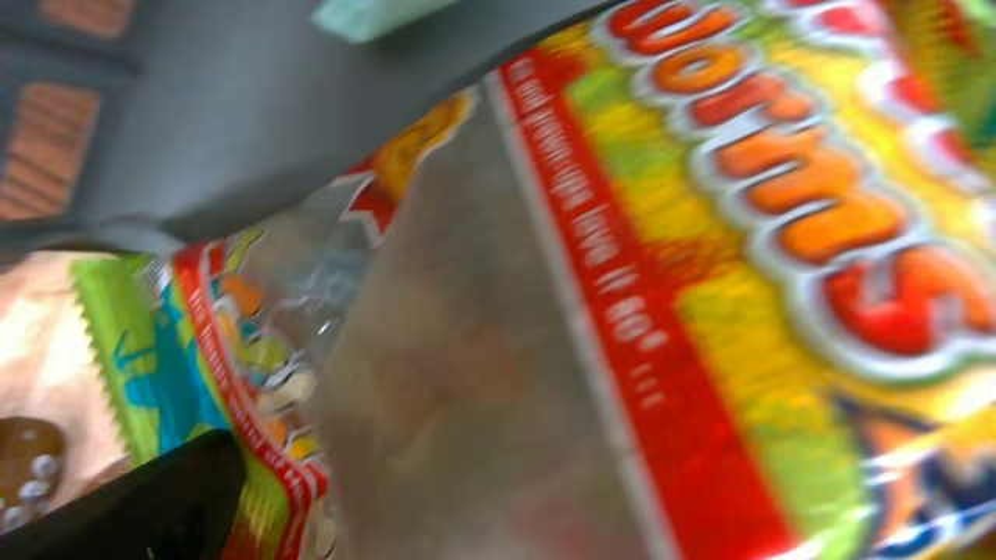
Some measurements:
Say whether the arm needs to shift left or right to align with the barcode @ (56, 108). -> left
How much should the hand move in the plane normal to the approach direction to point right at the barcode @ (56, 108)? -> left by 6.9cm, up by 6.2cm
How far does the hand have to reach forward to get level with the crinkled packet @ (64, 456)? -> around 0.9cm
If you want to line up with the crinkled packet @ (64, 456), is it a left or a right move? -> left
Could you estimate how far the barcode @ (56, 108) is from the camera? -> around 7.9cm
